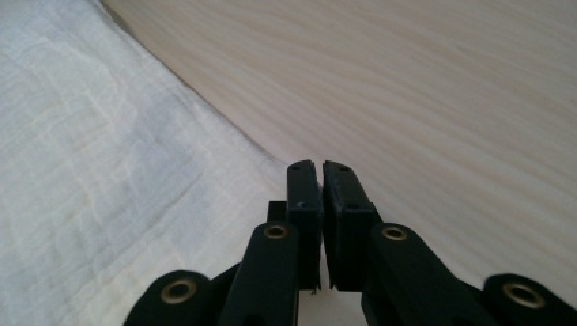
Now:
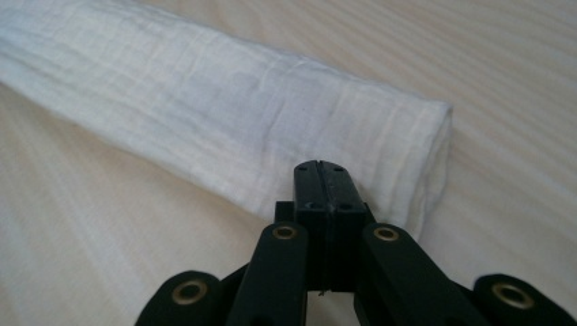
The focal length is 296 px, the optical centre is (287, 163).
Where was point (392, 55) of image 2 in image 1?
[282, 131]
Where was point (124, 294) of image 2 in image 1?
out of view
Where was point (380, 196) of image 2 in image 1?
hidden
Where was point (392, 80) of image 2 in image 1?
[279, 156]
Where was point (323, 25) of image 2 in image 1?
[225, 104]
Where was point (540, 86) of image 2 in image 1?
[406, 159]
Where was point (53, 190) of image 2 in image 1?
out of view
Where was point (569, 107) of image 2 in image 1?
[428, 179]
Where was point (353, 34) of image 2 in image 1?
[250, 113]
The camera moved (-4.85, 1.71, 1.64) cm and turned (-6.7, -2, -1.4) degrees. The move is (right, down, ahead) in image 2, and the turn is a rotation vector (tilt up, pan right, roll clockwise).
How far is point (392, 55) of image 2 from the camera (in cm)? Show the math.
Match in image 1: (282, 131)
Lens distortion: small
Without the rotation = (282, 131) rotated by (6.7, 2, 1.4) degrees = (294, 95)
Parallax in x = 294 - 392 = -98 px
Pixels from centre = 294 - 287 = 7 px
Depth = (focal length * move right - pixels from centre * move ahead) / parallax = (296 * (-4.85) - 7 * 1.64) / (-98) = (-1435.6 - 11.48) / (-98) = -1447.08 / (-98) = 14.8 cm
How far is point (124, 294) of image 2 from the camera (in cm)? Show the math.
Match in image 1: out of view, so can't triangulate
Estimated depth: about 10.7 cm
